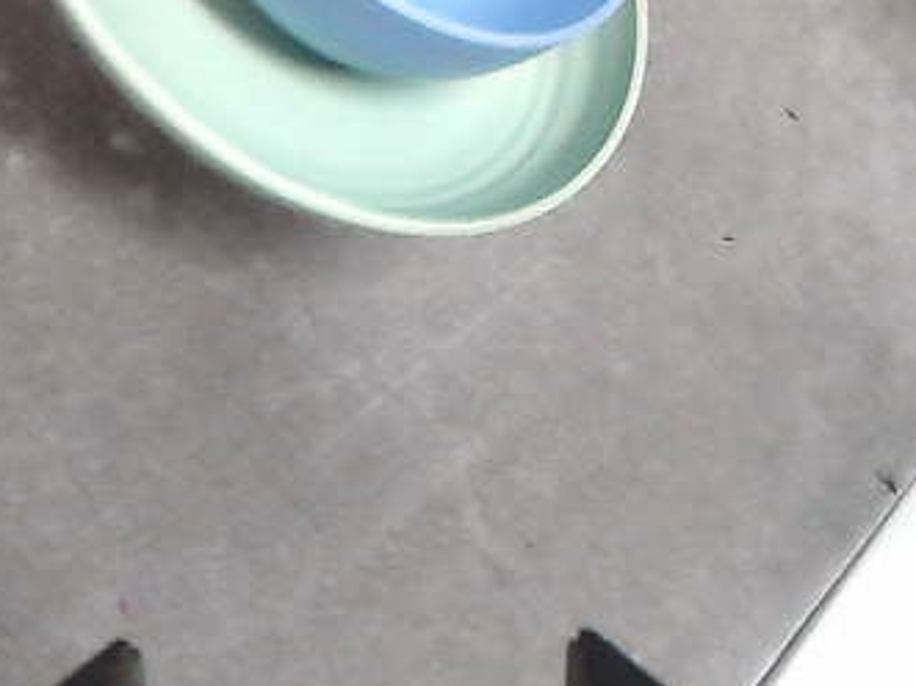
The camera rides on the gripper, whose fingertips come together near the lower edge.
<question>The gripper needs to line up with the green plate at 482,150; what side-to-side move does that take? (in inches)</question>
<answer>1.6 inches to the right.</answer>
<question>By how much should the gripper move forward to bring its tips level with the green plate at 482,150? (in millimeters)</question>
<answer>Around 316 millimeters.</answer>
